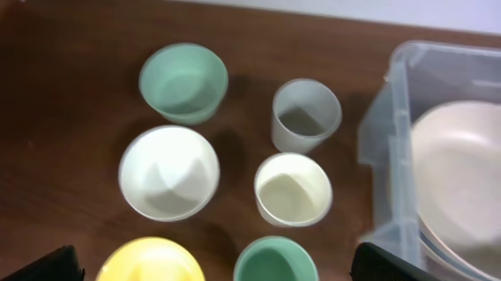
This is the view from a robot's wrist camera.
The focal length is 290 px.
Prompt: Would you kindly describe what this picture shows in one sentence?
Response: Green, white and yellow bowls and grey, white and teal cups sit on a dark brown table beside a translucent plastic bin holding white dishes, with dark gripper fingers at the lower edges.

Prompt: In order to align with the teal cup @ 276,277, should the arm translate left or right?
Response: right

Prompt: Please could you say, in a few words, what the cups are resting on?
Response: On the dark brown table

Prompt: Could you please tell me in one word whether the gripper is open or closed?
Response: Open

Prompt: how far do the fingers have to go forward to get to the teal cup @ 276,277
Response: 16.8 cm

Prompt: Determine if the white bowl @ 169,172 is positioned left of the end effector.
Response: yep

